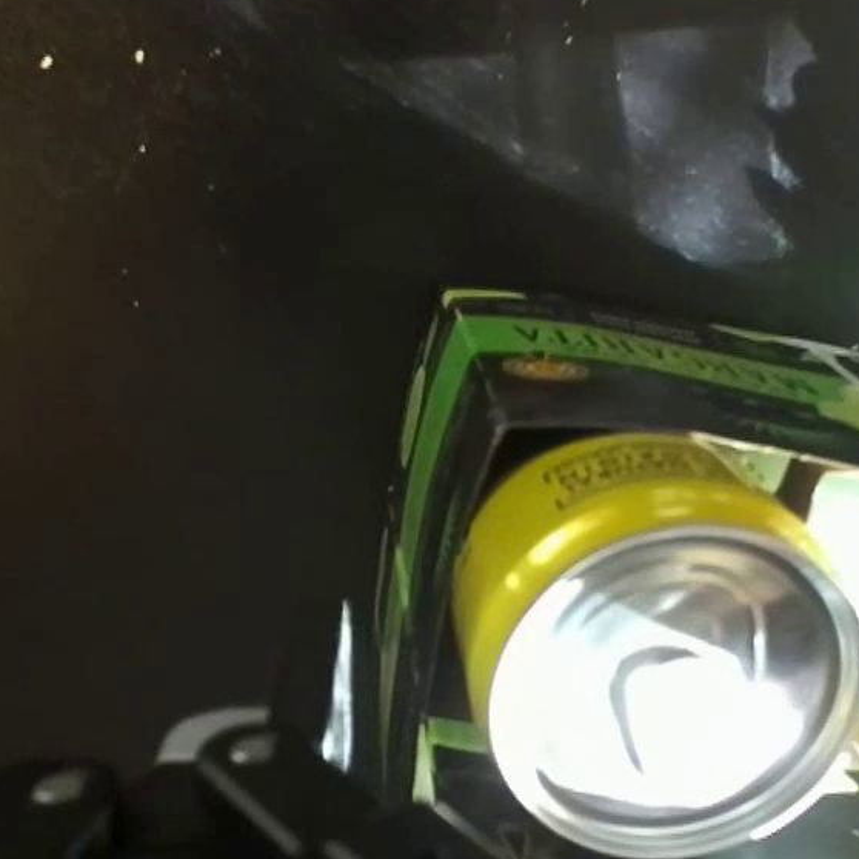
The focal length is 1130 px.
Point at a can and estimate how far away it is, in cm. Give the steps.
Position in the image: (655, 619)
Edges: (591, 438), (723, 846)
Size in pixels = √((723 − 591)² + (846 − 438)²) = 429 px
True size ≈ 6.3 cm
Depth = focal length × true size ÷ size in pixels = 1130 × 6.3 ÷ 429 = 16.6 cm
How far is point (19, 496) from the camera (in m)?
0.30
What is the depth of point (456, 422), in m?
0.21
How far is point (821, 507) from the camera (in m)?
0.18
